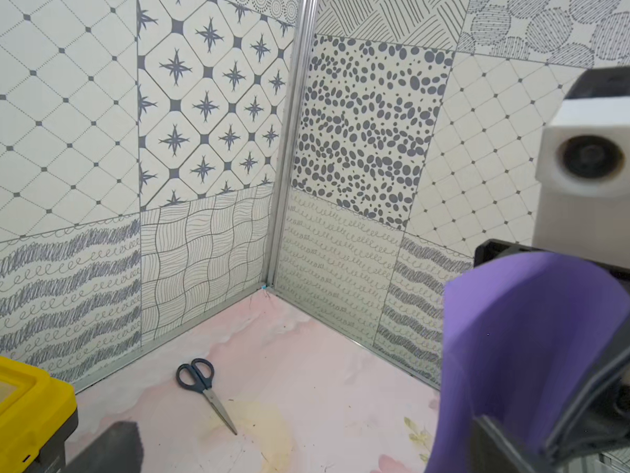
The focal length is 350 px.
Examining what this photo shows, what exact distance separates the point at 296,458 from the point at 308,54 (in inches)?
30.81

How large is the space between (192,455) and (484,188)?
0.67m

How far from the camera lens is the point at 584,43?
0.57m

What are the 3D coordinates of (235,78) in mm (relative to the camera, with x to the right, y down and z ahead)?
(-161, -298, 709)

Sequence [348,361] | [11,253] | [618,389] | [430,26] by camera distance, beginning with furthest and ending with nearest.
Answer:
[348,361] > [430,26] > [11,253] > [618,389]

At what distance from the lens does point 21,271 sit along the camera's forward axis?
0.48 meters

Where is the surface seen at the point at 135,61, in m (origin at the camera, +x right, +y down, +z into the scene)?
(-0.273, -0.248, 0.529)

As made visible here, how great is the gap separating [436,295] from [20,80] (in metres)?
0.79

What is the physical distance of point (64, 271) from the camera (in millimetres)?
535

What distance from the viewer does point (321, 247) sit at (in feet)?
3.08

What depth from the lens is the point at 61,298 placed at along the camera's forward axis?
54.2cm

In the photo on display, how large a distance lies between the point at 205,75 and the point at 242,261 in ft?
1.45

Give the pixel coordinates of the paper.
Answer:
(527,347)

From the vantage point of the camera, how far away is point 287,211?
97.5 cm

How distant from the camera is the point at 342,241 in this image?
897 millimetres

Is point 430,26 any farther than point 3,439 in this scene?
Yes

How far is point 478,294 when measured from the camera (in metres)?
0.13

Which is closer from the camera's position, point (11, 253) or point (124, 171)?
point (11, 253)
